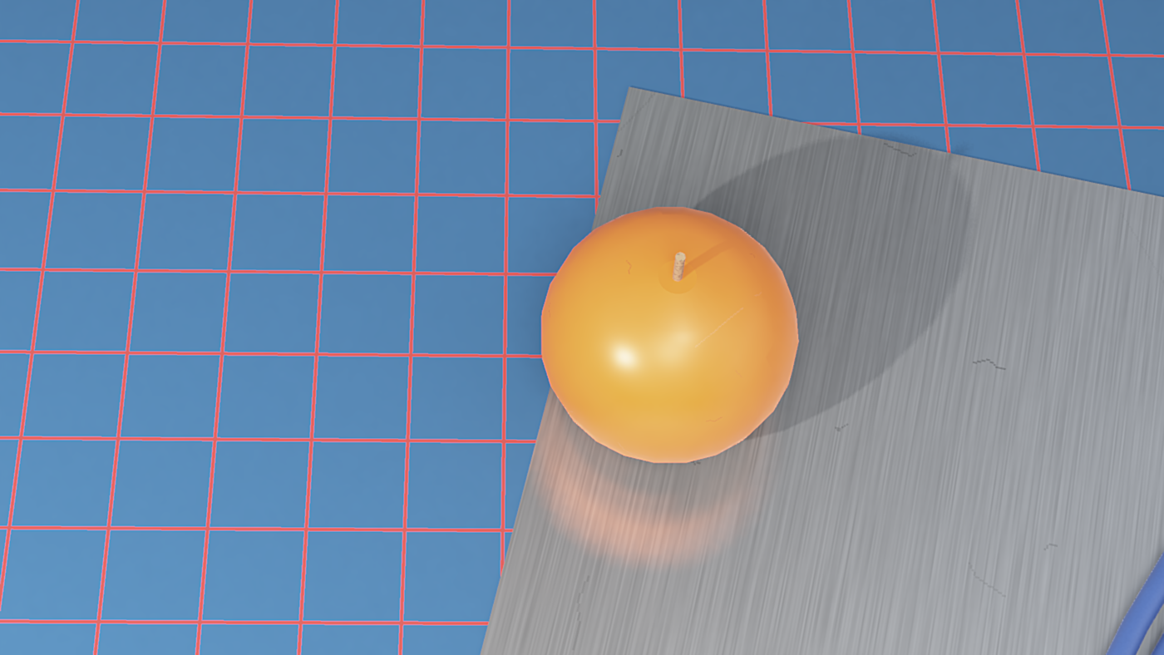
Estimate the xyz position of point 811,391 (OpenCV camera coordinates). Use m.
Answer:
(0.063, 0.018, 0.574)

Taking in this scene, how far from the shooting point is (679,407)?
1.700ft

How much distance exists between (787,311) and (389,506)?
11.9cm

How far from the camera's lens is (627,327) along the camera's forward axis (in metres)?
0.52

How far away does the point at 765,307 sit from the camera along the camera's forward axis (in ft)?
1.72

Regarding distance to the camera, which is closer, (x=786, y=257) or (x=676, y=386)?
(x=676, y=386)

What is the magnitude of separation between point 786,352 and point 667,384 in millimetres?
35

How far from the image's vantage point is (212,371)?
1.878ft

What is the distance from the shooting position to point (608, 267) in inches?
20.62

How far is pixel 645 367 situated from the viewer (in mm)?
515

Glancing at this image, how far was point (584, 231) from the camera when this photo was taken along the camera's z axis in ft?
1.96

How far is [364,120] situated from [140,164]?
0.07 metres

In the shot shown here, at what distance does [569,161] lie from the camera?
0.61 metres

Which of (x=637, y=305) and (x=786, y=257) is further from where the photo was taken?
(x=786, y=257)

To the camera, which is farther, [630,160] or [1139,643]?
[630,160]

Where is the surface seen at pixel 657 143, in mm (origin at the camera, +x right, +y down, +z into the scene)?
(22, -54, 611)

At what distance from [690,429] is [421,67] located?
0.530 ft

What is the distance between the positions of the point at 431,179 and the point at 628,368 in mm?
116

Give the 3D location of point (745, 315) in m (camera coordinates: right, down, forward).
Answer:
(0.041, -0.003, 0.519)

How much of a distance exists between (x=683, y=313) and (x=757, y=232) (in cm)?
8.9

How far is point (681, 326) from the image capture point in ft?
1.69
